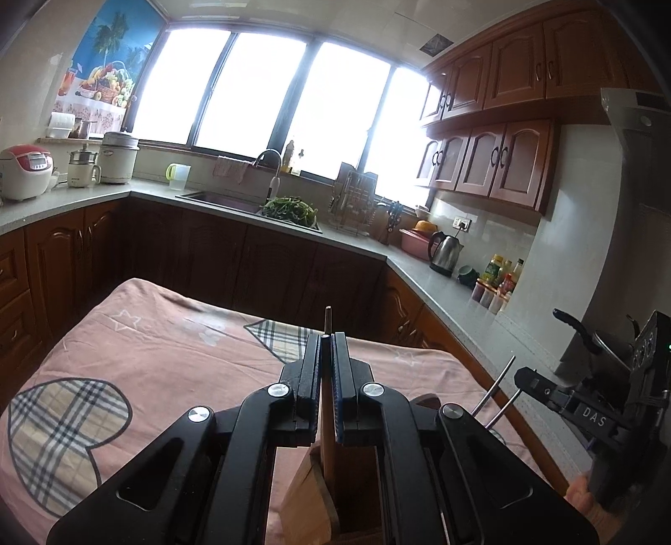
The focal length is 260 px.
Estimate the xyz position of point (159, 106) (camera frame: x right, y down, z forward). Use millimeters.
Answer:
(-1350, -1399, 1484)

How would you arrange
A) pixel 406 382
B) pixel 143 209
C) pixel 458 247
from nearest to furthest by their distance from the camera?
pixel 406 382
pixel 143 209
pixel 458 247

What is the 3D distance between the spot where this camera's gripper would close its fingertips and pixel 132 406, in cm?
27.7

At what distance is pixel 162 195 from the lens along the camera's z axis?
1129 millimetres

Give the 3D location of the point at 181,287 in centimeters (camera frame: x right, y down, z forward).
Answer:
(-77.0, 6.7, 126.3)

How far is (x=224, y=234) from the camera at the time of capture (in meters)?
1.196

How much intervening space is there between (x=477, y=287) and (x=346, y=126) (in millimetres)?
1493

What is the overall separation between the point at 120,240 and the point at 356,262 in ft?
4.253

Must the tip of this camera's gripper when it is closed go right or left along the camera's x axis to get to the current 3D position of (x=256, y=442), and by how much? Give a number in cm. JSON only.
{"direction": "left", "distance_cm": 1.7}

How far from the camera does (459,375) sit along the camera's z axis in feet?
1.676

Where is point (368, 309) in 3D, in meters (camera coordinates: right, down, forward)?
(0.243, 0.183, 1.366)

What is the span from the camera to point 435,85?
1.357 meters

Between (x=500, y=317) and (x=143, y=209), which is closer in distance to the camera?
(x=500, y=317)

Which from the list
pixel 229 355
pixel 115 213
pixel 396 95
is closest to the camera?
pixel 229 355

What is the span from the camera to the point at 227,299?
132.3 centimetres

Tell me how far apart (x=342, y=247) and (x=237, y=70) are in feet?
5.541

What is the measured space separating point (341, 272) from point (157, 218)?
1.009 m

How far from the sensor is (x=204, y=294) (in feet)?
4.255

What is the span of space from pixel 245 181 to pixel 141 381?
1.577m

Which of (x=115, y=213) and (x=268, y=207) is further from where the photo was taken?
(x=268, y=207)

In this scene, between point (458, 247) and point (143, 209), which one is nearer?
point (143, 209)

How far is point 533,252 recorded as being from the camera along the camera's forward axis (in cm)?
74.0

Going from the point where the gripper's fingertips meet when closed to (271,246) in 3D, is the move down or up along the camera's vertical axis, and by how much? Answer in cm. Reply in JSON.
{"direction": "up", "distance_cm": 17.5}

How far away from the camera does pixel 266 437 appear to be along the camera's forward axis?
58mm

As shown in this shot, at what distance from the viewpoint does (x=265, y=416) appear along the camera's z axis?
6.6 centimetres

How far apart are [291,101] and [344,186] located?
0.853 m

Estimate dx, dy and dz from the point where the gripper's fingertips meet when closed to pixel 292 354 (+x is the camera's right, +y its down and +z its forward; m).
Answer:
(-0.054, 0.106, 0.314)
